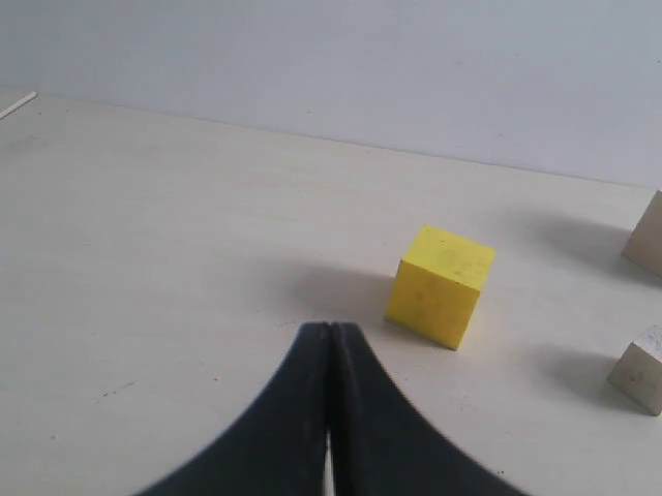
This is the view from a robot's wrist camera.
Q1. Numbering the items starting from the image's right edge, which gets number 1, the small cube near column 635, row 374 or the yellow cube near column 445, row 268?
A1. the small cube

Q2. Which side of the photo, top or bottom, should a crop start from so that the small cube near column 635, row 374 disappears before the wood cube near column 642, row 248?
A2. bottom

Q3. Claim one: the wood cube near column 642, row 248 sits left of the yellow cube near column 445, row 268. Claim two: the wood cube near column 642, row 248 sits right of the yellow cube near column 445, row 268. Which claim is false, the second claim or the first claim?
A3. the first claim

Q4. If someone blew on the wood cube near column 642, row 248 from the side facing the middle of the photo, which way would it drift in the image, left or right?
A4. right

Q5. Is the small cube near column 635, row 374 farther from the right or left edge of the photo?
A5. left

